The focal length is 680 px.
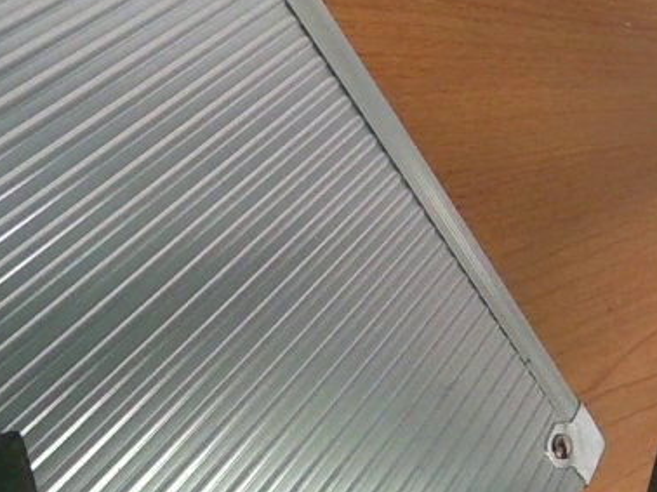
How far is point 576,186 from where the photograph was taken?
288mm

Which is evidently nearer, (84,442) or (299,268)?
(84,442)

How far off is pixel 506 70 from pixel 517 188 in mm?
48

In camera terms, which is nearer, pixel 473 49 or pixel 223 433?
pixel 223 433

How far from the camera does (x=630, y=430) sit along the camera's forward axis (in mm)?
287

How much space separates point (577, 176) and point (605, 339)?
0.231 ft

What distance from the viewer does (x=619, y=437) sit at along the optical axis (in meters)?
0.28

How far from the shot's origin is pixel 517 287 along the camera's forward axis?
25.6cm

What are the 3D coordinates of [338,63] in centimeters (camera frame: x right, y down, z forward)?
(0.2, -3.8, 14.0)

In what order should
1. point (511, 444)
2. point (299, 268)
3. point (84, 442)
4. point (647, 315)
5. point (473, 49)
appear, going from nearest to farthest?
1. point (84, 442)
2. point (299, 268)
3. point (511, 444)
4. point (473, 49)
5. point (647, 315)

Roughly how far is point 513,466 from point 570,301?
0.449 feet

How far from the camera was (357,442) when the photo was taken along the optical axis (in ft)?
0.43

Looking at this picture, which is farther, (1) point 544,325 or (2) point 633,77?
(2) point 633,77

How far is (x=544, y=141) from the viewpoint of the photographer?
0.28m

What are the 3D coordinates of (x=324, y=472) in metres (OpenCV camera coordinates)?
(-0.001, 0.041, 0.125)

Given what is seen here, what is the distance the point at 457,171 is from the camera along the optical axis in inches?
9.63

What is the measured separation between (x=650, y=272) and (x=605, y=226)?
0.04 meters

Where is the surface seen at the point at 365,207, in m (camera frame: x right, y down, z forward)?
(0.008, -0.008, 0.139)

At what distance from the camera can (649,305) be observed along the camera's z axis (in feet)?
1.01

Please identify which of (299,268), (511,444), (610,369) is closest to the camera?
(299,268)

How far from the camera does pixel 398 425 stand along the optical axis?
0.14 metres

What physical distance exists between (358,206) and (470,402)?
1.96 inches
